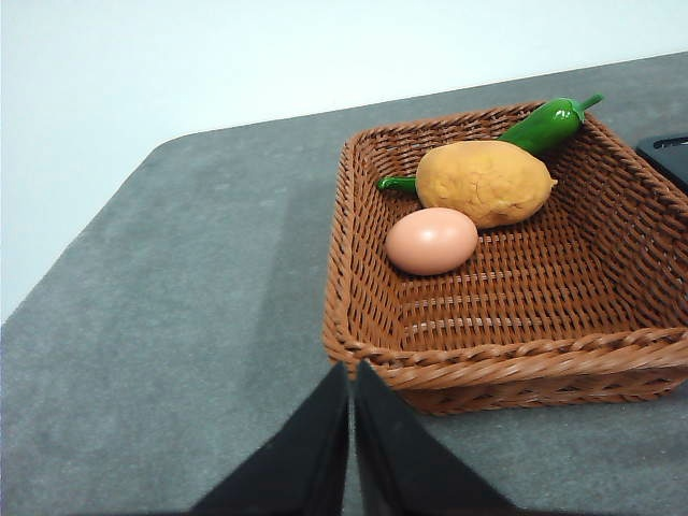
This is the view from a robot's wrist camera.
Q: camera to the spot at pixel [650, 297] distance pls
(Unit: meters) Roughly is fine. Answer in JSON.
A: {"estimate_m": 0.26}
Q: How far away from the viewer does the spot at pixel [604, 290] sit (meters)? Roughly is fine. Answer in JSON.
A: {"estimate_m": 0.29}
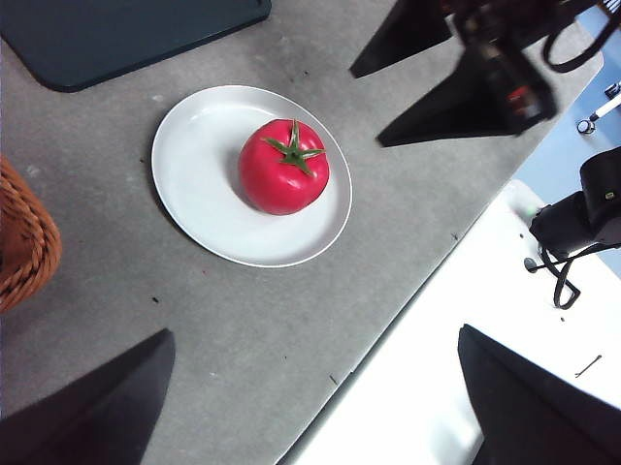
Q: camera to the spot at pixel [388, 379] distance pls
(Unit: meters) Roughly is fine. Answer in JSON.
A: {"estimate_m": 0.39}
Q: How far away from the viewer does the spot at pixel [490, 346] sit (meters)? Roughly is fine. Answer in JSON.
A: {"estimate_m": 0.11}
